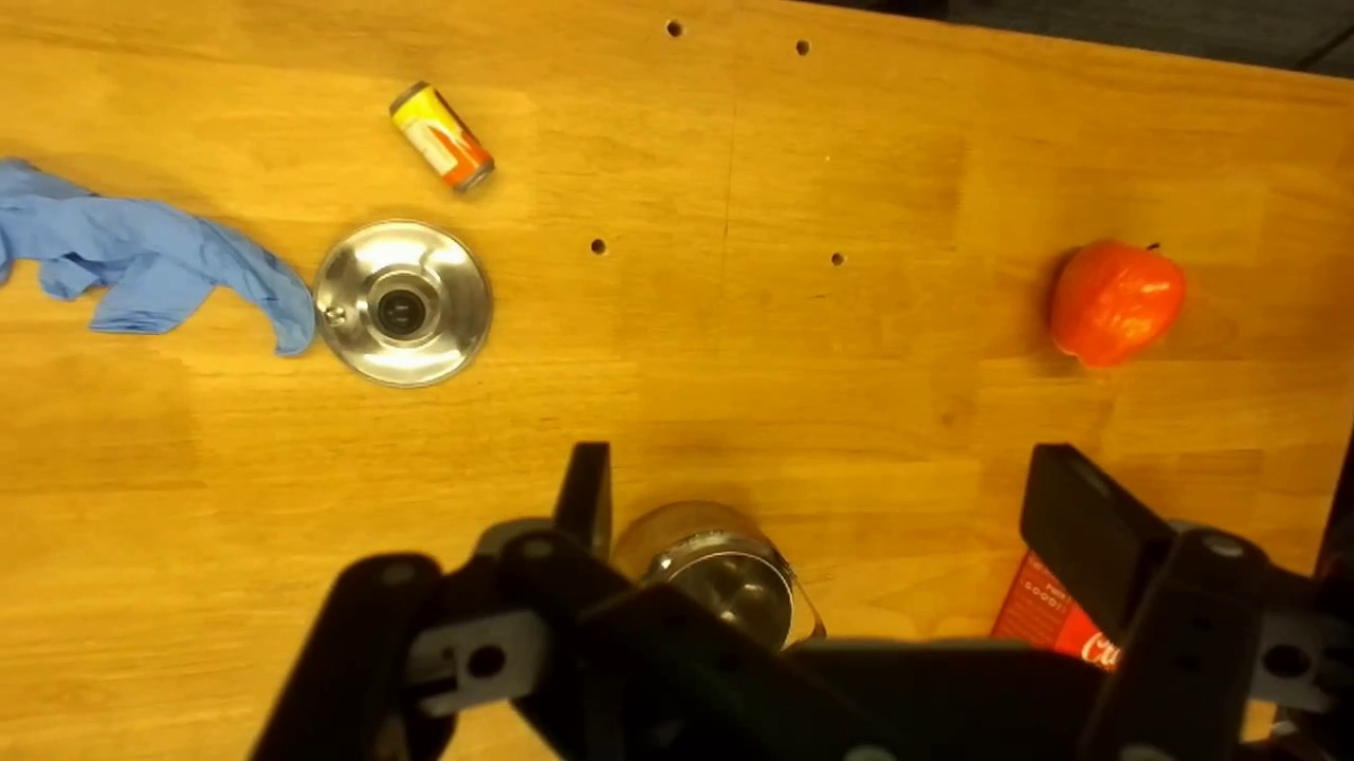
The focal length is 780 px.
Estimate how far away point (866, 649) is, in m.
0.096
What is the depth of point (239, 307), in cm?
42.4
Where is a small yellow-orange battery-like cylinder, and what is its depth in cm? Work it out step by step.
Position in the image: (442, 137)
Edge pixels: (420, 155), (461, 120)
Span in pixels = √((461 - 420)² + (155 - 120)²) = 54 px
Physical span ≈ 2.8 cm
Depth = focal length · physical span / span in pixels = 780 · 2.8 / 54 = 40.4 cm
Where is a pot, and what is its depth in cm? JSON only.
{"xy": [698, 534], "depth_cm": 47.5}
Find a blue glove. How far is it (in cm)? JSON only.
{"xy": [160, 253], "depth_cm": 39.8}
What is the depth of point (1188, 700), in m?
0.077
